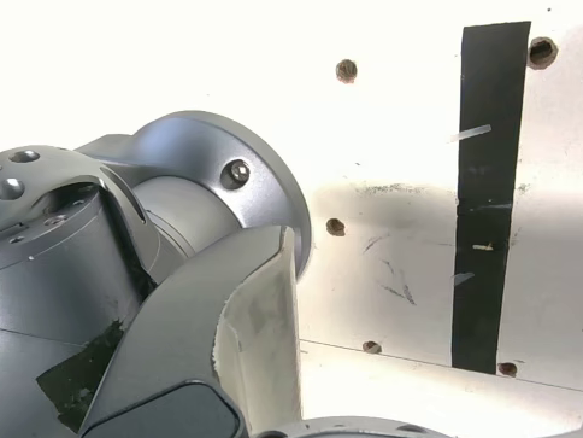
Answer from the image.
**Question:** Verify: width of the black strip at (x=493, y=54) > 3 centimeters?
**Answer:** No

